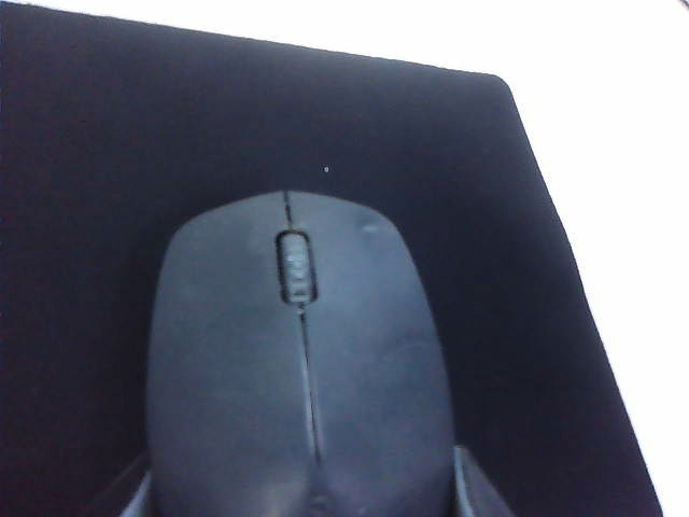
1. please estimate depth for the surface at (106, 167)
127 mm
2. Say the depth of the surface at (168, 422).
90 mm
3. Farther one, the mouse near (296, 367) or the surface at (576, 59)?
the surface at (576, 59)
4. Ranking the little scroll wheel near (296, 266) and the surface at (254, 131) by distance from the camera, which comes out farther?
the surface at (254, 131)
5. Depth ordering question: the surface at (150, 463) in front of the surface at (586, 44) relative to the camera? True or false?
true
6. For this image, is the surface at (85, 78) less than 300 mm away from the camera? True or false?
true
